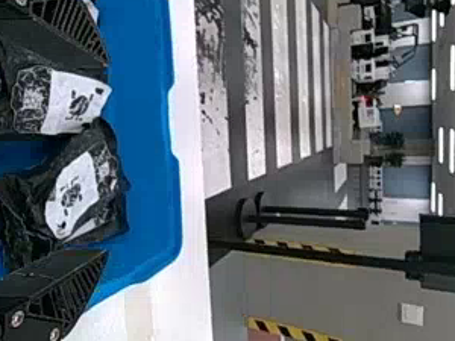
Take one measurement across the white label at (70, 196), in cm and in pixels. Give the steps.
Real size ≈ 6.5 cm
Opposite edges: (48, 224), (94, 168)
Size in the image = sqrt((94 - 48)^2 + (224 - 168)^2) = 72 px
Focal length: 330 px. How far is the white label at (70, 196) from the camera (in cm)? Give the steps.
Distance from the camera = focal length * real size / size in the image = 330 * 6.5 / 72 = 29.8 cm
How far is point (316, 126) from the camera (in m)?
5.082
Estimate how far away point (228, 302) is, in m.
2.345
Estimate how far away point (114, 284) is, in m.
0.306
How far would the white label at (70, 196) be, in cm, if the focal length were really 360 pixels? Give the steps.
Distance from the camera = focal length * real size / size in the image = 360 * 6.5 / 72 = 32.5 cm
